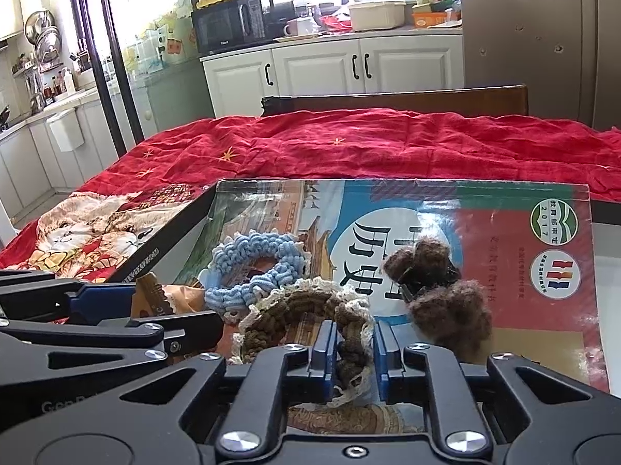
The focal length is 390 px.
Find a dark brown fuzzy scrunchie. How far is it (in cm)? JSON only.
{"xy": [450, 312], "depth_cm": 14.7}
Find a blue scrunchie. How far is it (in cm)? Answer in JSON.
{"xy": [241, 249], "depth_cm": 22.6}
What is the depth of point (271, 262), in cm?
22.9
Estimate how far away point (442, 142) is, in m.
0.396
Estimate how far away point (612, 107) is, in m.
0.996
